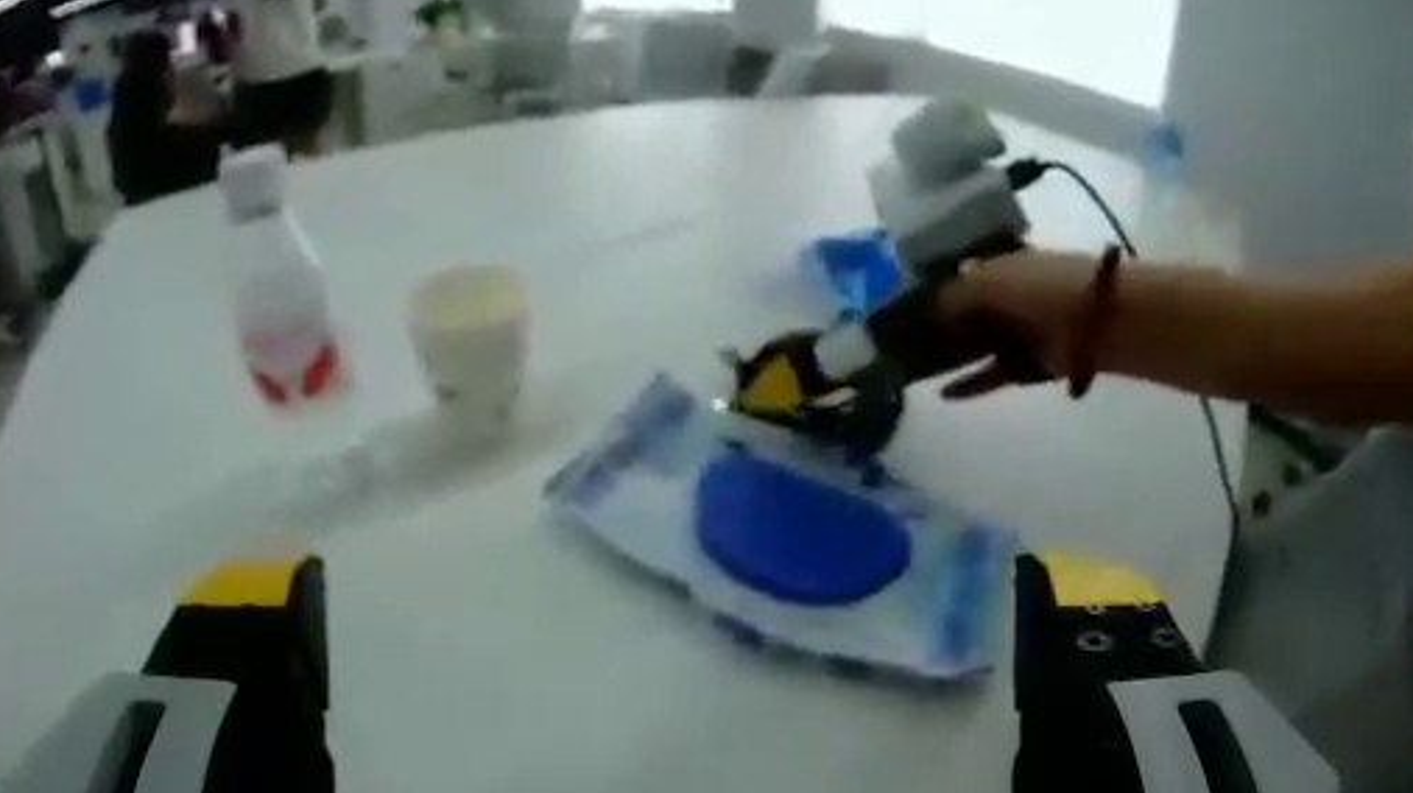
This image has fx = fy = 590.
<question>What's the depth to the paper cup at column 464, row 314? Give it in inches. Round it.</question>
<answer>Roughly 12in from the viewpoint.</answer>
